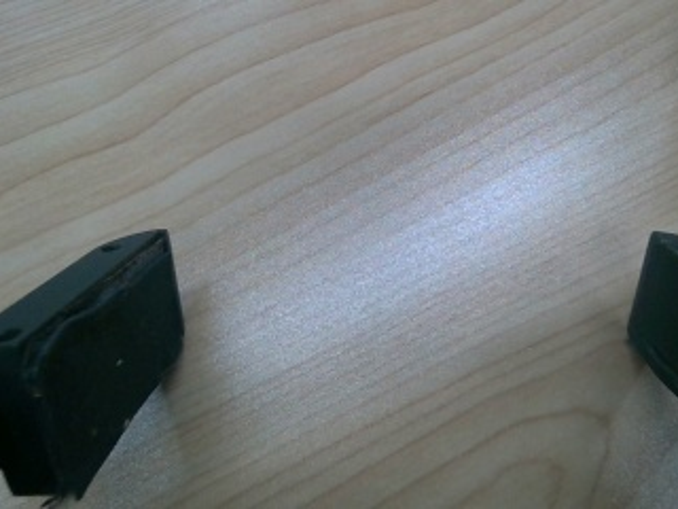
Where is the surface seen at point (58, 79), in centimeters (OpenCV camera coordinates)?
(-7.5, -4.7, 13.0)

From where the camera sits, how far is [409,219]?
10.9 cm

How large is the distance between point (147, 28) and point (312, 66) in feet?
0.163

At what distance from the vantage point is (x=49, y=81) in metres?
0.130

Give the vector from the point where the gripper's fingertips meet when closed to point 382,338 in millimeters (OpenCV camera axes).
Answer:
(-10, 16, -11)

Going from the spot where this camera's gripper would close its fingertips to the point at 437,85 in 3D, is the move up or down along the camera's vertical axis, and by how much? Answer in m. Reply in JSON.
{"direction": "up", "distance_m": 0.048}

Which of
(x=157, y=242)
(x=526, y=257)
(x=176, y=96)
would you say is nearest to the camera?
(x=157, y=242)

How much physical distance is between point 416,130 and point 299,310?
55 mm

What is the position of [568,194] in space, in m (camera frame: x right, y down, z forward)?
(0.057, -0.015, 0.110)

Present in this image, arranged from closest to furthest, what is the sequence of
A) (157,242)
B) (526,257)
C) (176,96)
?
1. (157,242)
2. (526,257)
3. (176,96)

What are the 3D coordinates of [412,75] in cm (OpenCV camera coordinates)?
(2.0, -4.9, 12.5)

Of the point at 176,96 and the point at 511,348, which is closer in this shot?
the point at 511,348

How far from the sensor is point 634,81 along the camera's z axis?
0.399 ft

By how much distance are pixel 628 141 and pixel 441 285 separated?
6.5 cm

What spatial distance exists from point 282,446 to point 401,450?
24 mm

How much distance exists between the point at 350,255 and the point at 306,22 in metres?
0.074

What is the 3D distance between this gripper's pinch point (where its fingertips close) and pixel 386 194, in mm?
18

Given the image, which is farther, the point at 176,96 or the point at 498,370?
the point at 176,96

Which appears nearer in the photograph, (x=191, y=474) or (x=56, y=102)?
(x=191, y=474)

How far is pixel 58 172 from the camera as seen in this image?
0.119 meters

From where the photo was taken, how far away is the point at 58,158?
0.395ft

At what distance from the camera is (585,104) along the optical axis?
11.9 cm

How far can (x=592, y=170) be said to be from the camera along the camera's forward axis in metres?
0.112

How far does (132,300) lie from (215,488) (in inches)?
1.66

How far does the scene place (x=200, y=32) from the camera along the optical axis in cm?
13.4

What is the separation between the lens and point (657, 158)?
112 mm

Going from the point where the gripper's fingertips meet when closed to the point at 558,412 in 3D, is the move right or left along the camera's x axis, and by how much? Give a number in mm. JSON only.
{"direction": "right", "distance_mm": 26}
